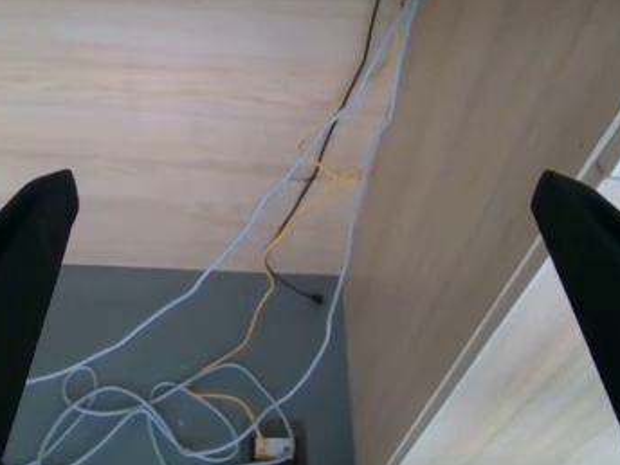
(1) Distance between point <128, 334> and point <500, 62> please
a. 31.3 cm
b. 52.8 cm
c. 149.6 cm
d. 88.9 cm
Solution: d. 88.9 cm
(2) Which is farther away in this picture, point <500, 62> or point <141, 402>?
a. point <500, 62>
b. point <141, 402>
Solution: b. point <141, 402>
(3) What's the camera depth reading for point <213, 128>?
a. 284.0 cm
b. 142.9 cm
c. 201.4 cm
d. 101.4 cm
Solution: d. 101.4 cm
